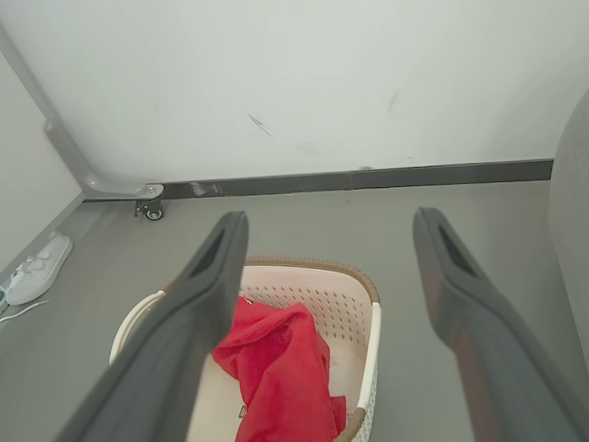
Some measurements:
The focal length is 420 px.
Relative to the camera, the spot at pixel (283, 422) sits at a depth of 48 centimetres.
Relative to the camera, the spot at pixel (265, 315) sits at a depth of 51 centimetres.
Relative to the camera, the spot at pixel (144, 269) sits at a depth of 82 centimetres.
